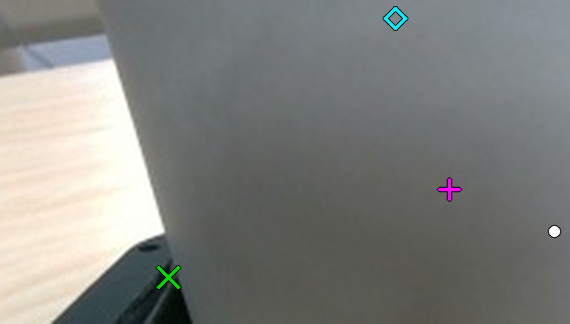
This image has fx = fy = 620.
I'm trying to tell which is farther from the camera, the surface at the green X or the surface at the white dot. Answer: surface at the green X
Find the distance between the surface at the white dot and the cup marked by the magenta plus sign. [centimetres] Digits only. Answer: 1.0
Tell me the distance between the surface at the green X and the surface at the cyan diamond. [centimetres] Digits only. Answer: 5.7
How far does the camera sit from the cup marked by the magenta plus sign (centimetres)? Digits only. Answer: 4.5
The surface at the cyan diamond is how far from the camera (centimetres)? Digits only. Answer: 4.1
